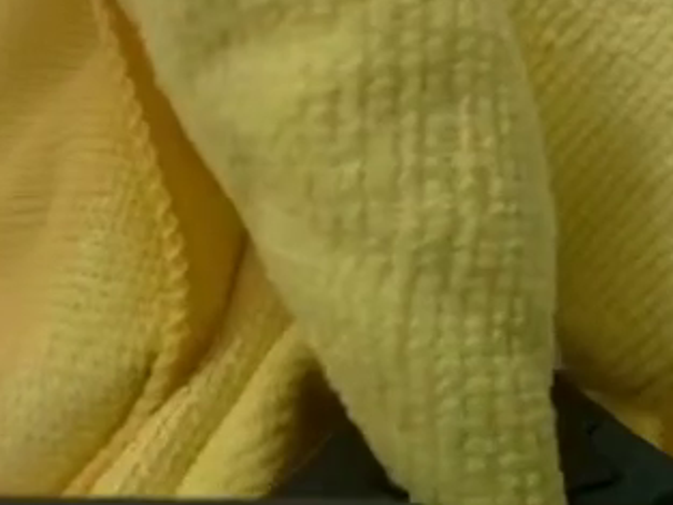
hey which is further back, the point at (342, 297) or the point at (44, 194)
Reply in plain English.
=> The point at (44, 194) is farther.
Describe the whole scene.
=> Soft, textured yellow cloth fills nearly the whole view, hanging in folds. A stitched edge runs down the left side, and dark areas show at the bottom.
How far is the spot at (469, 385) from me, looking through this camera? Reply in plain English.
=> It's roughly 0.064 m from the lens.
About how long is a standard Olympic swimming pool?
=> An Olympic swimming pool is 50 metres long.
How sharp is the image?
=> It is rather soft and blurry, though the weave of the fabric can still be made out.
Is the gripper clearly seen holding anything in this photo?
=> No, no grip is clearly visible, though fabric fills the view right in front of the camera.
